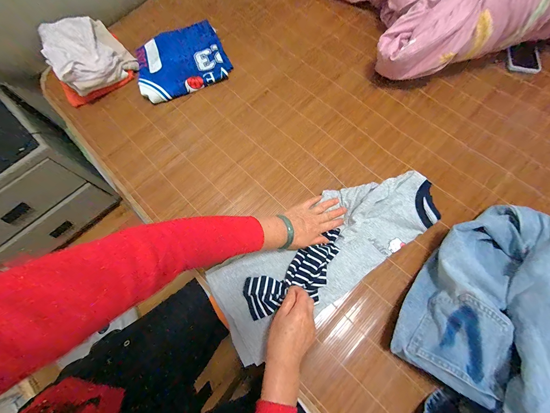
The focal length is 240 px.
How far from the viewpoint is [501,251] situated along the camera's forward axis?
0.468m

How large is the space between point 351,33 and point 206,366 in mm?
978

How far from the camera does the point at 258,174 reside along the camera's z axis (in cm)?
56.1

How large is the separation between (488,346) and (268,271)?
1.186 feet

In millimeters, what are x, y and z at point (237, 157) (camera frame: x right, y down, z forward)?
(-91, -117, 583)

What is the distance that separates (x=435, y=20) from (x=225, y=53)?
50.5 cm

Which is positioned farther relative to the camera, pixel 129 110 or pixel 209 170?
pixel 129 110

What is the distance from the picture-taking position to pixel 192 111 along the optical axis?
24.86 inches

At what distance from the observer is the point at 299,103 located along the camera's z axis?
0.631 m

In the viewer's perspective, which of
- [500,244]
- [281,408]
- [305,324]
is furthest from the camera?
[500,244]

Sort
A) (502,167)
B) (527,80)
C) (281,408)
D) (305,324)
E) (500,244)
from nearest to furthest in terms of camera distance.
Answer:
1. (281,408)
2. (305,324)
3. (500,244)
4. (502,167)
5. (527,80)

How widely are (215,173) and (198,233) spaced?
0.889ft

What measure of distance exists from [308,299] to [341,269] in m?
0.095

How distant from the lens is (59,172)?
32.43 inches

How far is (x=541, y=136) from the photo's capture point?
0.586m

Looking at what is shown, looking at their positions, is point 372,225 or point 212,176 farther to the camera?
point 212,176

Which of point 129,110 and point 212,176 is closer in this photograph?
point 212,176

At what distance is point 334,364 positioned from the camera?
436 mm

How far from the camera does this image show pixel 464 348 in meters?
0.362

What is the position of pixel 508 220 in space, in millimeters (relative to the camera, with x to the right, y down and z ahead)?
(456, 27, 470)

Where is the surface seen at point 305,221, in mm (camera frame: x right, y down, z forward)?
(60, 29, 479)

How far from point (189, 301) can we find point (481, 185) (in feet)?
2.372

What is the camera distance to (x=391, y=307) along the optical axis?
458 mm
